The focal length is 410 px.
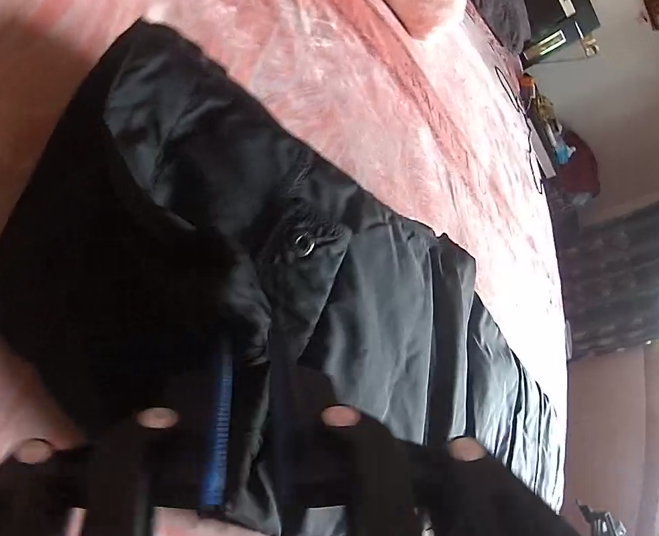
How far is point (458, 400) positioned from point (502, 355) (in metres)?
0.157

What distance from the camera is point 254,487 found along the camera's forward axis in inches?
6.57

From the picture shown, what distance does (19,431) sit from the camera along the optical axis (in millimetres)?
119

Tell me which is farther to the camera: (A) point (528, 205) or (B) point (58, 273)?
(A) point (528, 205)

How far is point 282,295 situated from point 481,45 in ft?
4.486

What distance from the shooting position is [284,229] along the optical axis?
18.5 cm

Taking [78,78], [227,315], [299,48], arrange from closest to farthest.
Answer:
1. [227,315]
2. [78,78]
3. [299,48]

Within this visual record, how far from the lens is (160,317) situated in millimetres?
133

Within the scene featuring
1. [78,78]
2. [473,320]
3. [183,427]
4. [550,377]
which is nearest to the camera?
[183,427]

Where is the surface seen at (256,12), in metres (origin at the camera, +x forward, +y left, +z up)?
(0.292, 0.053, 0.213)

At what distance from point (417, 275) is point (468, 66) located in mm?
789

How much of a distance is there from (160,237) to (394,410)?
0.656 ft

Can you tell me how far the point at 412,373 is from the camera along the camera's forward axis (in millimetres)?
281

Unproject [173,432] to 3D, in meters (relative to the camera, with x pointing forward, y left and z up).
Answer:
(0.071, 0.029, -0.033)

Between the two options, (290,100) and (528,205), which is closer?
(290,100)

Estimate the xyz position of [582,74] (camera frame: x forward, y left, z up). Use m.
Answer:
(1.781, -1.463, 0.987)

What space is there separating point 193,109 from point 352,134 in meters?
0.206

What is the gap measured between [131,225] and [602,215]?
10.746 feet

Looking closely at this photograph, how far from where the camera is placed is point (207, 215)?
0.165m

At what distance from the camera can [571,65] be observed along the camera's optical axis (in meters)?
1.752

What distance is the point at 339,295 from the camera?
21.9 centimetres

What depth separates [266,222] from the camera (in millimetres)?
182
